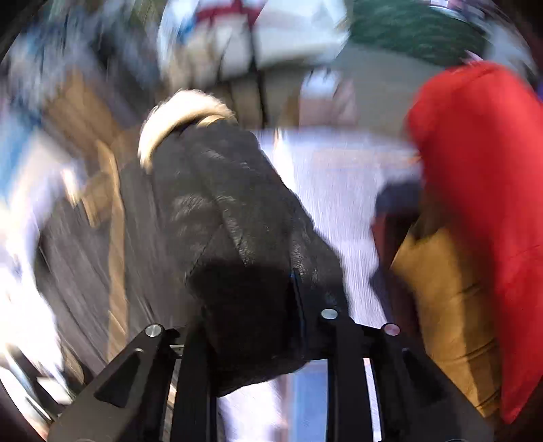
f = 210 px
> By how much does the camera's distance to the surface at (358,245) exceed its distance to the surface at (214,308)? [cm]
21.1
> By how much does the camera's distance to the surface at (366,244) exceed its distance to the surface at (333,320)? [cm]
21.6
> Along the viewing direction, how far away is the surface at (120,330)? [cm]
23.8
> Please report the distance between the lens and the surface at (373,284). [cm]
26.6
> Calculate the distance from the surface at (366,244) to the surface at (373,284). [cm]
6.2
> If I'm looking through this camera, how far away is the surface at (280,385)? [cm]
23.1
> Roughly how far is the surface at (358,245) from the surface at (120,330) in the actual scene? [cm]
40.4
